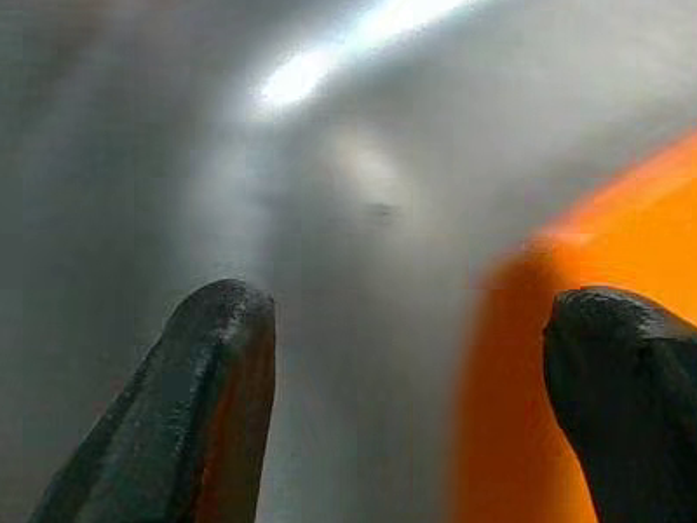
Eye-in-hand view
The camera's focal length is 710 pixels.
<question>distance camera the point at [236, 394]</question>
<answer>About 75 mm</answer>
<question>dist the point at [204, 391] to the point at [694, 349]?</question>
<answer>About 52 mm</answer>
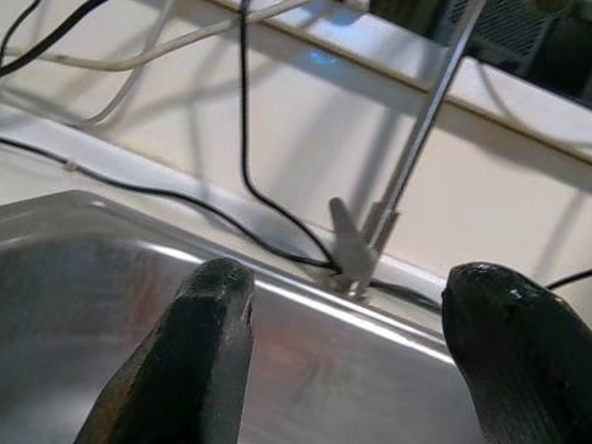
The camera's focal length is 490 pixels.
<question>distance camera the point at [74, 227]</question>
<answer>About 391 mm</answer>
<question>dist the point at [400, 310] to the point at [374, 18]?</question>
<answer>About 281 mm</answer>
